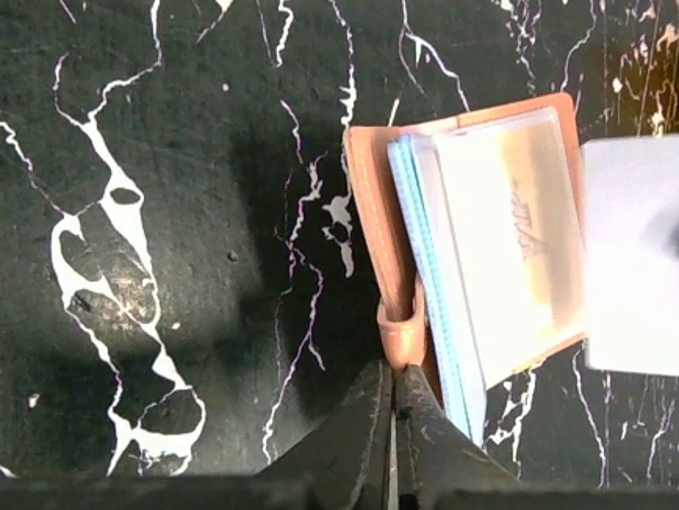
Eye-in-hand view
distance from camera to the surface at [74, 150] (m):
0.17
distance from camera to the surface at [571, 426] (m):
0.26
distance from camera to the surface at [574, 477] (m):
0.26
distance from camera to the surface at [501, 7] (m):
0.24
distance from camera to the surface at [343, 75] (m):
0.21
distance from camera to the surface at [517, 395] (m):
0.24
